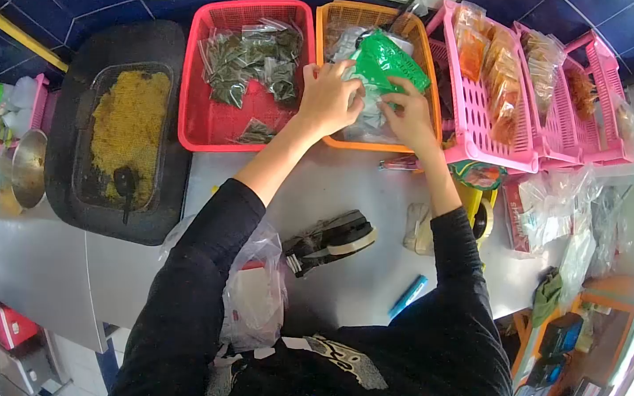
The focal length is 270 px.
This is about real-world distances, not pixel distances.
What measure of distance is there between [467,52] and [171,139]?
1.805ft

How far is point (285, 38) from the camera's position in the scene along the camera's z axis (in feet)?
1.580

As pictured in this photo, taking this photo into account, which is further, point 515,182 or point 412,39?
point 515,182

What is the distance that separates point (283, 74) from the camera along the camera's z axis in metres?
0.471

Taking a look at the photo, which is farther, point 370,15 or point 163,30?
point 370,15

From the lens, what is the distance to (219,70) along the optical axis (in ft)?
1.478

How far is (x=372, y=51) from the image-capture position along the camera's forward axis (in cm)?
41.6

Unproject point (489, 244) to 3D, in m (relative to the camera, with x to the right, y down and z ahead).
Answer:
(0.455, 0.125, 0.606)

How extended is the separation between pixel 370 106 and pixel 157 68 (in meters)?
0.397

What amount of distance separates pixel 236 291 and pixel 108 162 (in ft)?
1.157

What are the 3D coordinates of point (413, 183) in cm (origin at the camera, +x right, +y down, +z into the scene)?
(20.1, -2.8, 53.8)

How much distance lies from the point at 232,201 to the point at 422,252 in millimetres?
397

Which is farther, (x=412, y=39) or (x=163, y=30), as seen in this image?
(x=412, y=39)

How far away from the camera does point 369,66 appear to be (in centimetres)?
41.8

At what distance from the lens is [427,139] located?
0.371 m

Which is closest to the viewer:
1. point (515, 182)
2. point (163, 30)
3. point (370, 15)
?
point (163, 30)

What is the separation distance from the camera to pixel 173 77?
1.333ft

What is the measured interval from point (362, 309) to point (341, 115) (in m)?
0.379

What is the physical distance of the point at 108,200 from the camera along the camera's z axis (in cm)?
41.1

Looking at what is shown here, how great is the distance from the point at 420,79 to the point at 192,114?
406mm

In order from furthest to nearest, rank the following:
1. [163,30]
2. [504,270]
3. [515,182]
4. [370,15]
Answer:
[504,270] → [515,182] → [370,15] → [163,30]

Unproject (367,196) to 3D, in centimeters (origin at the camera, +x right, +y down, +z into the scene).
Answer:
(10.0, -0.2, 53.9)

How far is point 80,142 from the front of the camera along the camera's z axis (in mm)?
377
